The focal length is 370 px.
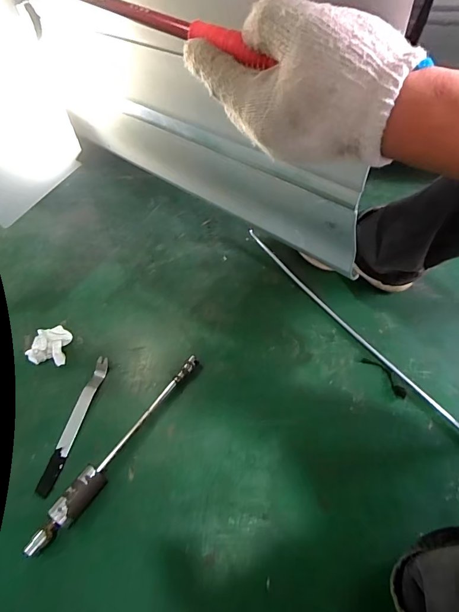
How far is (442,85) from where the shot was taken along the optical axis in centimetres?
19.7

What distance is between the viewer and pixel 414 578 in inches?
16.98

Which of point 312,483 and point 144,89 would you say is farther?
point 312,483

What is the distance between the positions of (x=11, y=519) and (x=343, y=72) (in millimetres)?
681

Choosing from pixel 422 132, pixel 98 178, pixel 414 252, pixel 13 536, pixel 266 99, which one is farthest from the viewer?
pixel 98 178

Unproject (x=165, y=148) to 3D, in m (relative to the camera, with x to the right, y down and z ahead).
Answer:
(-0.087, -0.215, 0.502)

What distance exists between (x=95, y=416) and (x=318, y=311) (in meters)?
0.493

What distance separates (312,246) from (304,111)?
0.810 ft

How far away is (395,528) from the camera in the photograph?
54.5 centimetres

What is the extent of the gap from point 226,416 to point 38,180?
19.78 inches

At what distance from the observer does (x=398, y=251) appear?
636mm

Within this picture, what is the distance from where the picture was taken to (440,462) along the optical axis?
0.612 m

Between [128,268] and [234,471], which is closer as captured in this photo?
[234,471]

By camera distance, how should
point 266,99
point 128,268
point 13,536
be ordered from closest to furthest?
1. point 266,99
2. point 13,536
3. point 128,268

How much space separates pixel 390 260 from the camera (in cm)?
67.4

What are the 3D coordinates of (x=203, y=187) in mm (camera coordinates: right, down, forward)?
(-36, -164, 510)

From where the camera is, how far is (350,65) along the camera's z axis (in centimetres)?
20.1

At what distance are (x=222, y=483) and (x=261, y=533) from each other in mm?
94

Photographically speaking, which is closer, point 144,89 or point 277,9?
point 277,9

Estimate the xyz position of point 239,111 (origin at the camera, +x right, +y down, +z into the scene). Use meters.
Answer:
(0.007, -0.130, 0.246)

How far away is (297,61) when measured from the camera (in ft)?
0.688

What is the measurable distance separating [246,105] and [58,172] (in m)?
0.477

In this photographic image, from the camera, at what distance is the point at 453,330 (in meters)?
0.775
